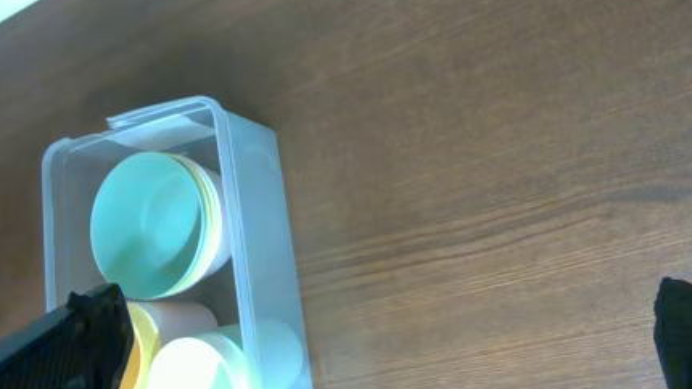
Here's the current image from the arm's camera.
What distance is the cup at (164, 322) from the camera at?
392 mm.
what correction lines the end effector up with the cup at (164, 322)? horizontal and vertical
Left: 164 mm / down: 230 mm.
